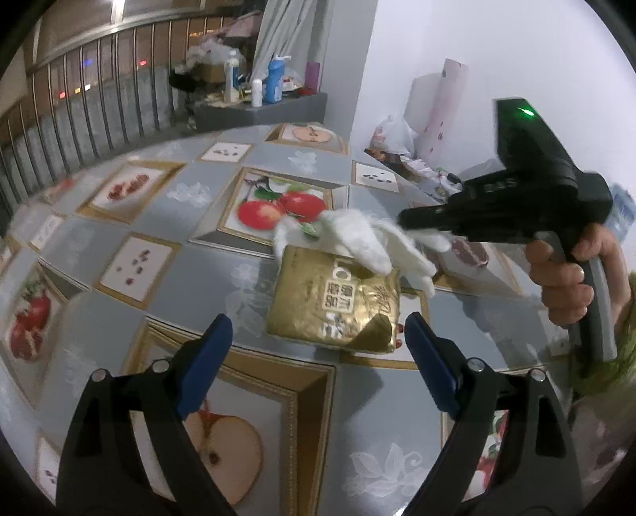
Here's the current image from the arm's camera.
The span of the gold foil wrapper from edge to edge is 70mm.
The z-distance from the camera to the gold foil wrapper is 129mm.
